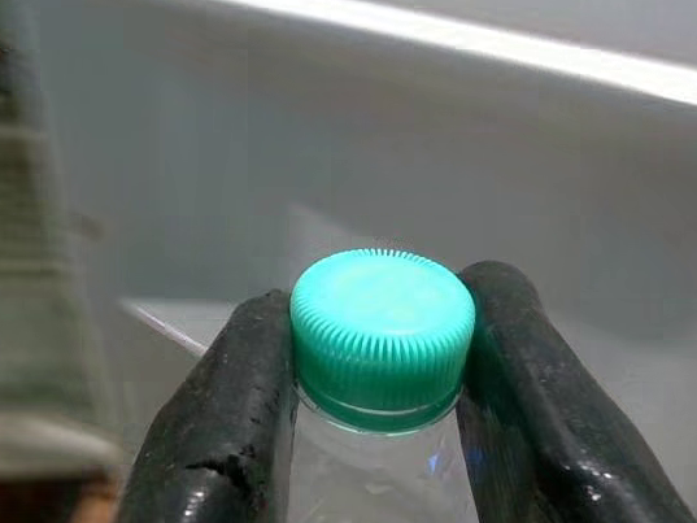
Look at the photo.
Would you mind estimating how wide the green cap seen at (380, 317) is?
1.0 in
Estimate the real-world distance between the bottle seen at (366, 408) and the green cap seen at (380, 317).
0.5 in
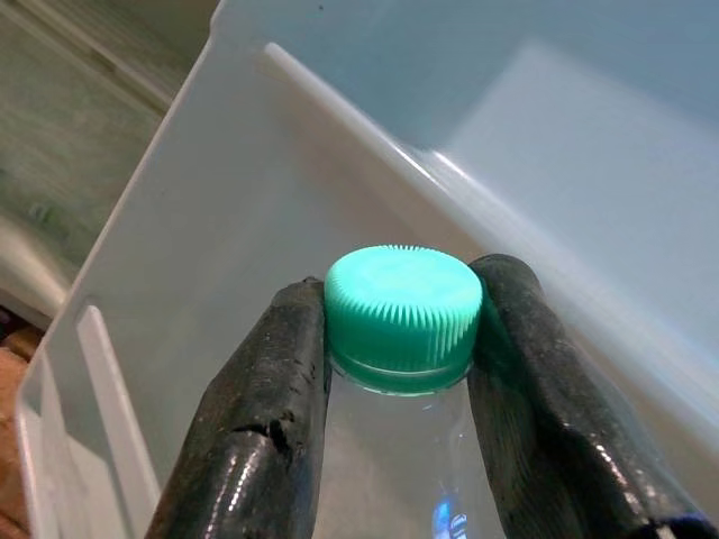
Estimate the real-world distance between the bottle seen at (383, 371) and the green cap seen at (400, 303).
0.5 in
